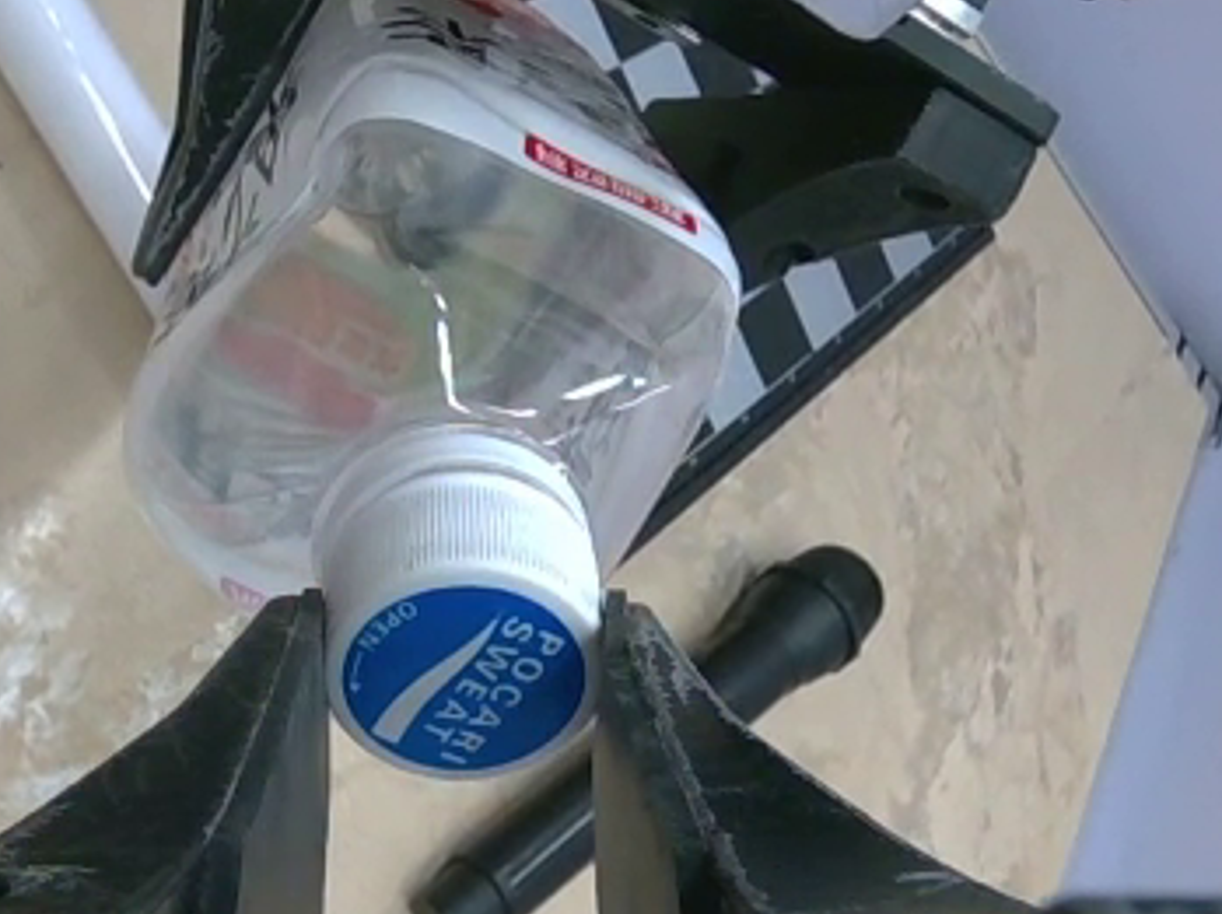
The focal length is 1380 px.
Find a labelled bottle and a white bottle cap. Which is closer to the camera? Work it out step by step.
Labelled bottle: pixel (428, 376), depth: about 17.2 cm
White bottle cap: pixel (460, 579), depth: about 13.4 cm
Depths: 13.4 < 17.2
Answer: white bottle cap
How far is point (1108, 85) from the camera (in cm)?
76.9
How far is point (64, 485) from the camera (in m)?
0.40
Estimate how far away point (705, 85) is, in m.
0.56
